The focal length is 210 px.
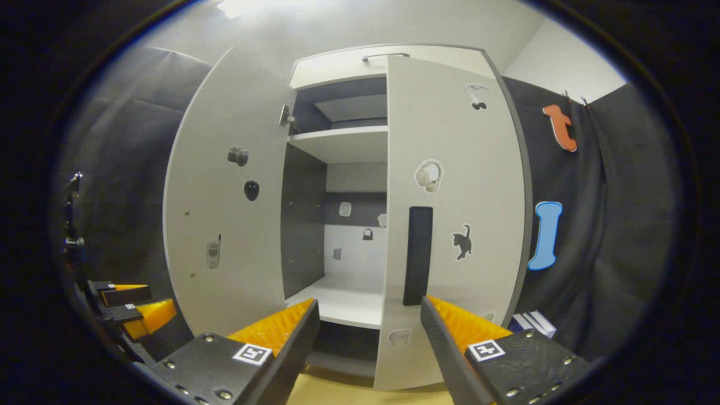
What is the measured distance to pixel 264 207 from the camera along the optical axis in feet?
1.19

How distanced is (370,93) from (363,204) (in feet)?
1.29

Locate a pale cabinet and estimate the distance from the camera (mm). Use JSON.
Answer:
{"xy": [353, 140], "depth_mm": 446}

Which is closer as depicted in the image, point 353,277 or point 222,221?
point 222,221

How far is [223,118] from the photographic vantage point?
9.33 inches

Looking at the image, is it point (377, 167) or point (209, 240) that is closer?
point (209, 240)

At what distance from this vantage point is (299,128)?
0.47m

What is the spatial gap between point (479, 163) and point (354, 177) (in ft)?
1.45

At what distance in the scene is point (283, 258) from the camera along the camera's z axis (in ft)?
1.42

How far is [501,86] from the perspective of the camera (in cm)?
30.2

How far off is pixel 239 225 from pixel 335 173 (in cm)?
44.1

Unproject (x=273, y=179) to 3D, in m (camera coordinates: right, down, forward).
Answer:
(-0.175, -0.055, 0.386)

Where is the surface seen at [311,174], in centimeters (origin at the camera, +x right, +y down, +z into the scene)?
(-14.1, -9.3, 58.3)

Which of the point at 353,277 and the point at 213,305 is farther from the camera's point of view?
the point at 353,277

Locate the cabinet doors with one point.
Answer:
[456, 204]

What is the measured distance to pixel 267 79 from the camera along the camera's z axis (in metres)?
0.31

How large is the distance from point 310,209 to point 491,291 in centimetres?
50.9

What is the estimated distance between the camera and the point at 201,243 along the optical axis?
8.46 inches

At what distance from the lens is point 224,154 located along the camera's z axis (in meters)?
0.26
